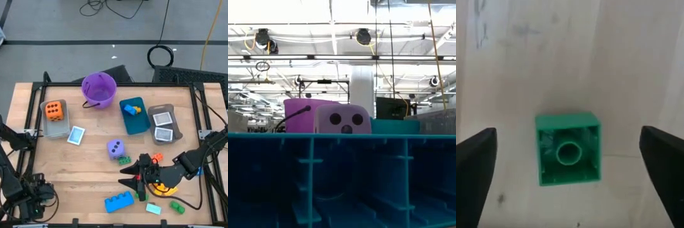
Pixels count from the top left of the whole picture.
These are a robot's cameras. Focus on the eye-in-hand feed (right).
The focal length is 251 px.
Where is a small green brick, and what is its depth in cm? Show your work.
Location: (566, 148)
Endpoints: (567, 113), (571, 182)
Span in pixels = sqrt((571 - 567)**2 + (182 - 113)**2) = 69 px
Actual span ~ 3.5 cm
Depth = focal length * actual span / span in pixels = 251 * 3.5 / 69 = 12.7 cm
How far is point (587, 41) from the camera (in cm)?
13.1
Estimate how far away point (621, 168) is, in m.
0.148
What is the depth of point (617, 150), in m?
0.145
